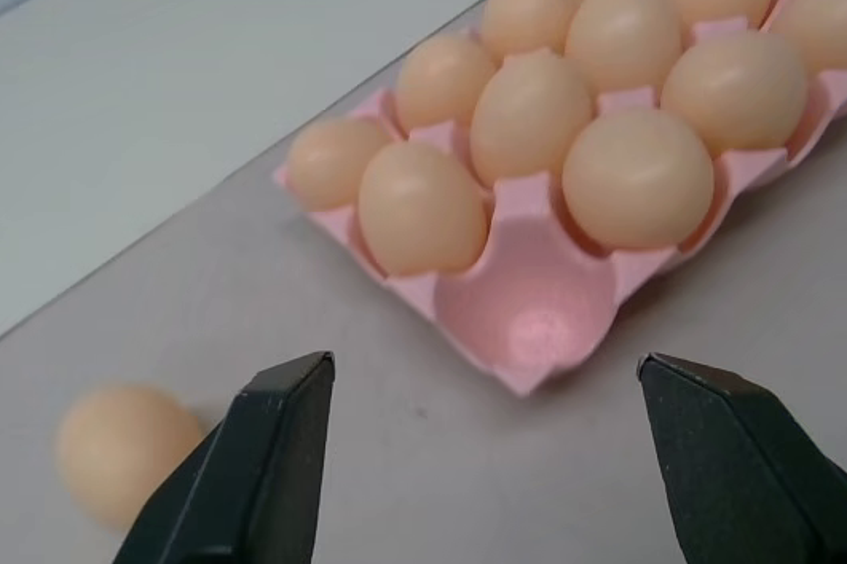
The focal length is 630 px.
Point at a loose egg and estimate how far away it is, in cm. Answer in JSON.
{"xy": [122, 446], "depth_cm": 16.6}
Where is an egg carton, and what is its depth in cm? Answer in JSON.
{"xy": [531, 316], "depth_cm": 18.2}
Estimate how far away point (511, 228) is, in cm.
18.0
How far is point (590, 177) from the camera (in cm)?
16.6
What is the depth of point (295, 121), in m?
0.29
